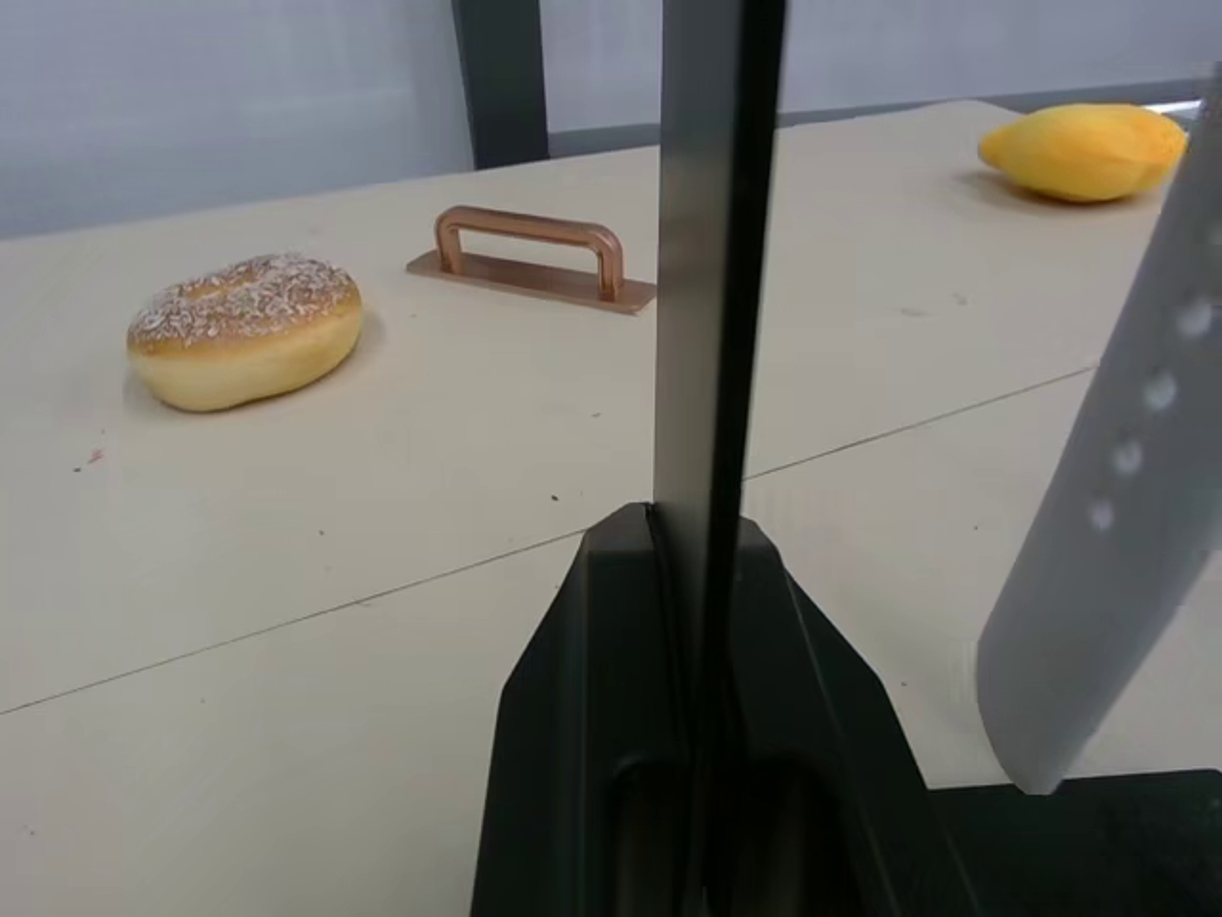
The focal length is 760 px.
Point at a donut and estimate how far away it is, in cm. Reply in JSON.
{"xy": [256, 329], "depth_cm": 28.8}
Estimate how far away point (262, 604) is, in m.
0.21
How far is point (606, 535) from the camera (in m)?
0.08
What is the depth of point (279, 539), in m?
0.23
